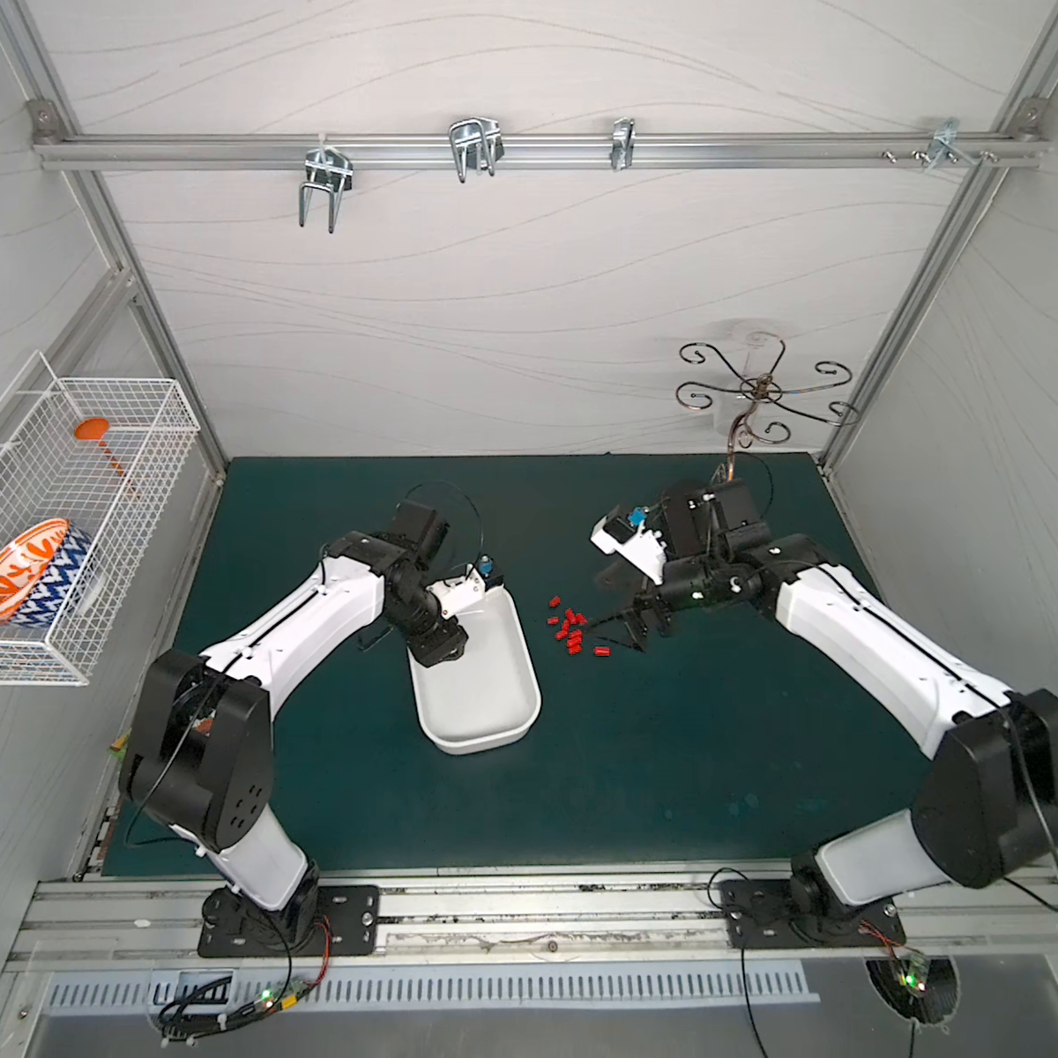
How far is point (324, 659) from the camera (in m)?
0.558
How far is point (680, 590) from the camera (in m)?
0.713
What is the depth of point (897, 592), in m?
1.092
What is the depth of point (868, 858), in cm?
58.9
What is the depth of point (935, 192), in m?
0.896
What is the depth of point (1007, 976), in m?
0.723
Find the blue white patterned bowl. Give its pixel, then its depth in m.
(60, 591), 0.597 m
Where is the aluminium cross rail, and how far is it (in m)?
(52, 149), 0.779 m
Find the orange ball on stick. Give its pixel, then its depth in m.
(92, 429), 0.812 m
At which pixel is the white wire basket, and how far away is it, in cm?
(20, 566), 66.2 cm
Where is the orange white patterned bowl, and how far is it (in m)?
(32, 584), 0.583 m
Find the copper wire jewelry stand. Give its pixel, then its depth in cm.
(762, 396), 87.9 cm
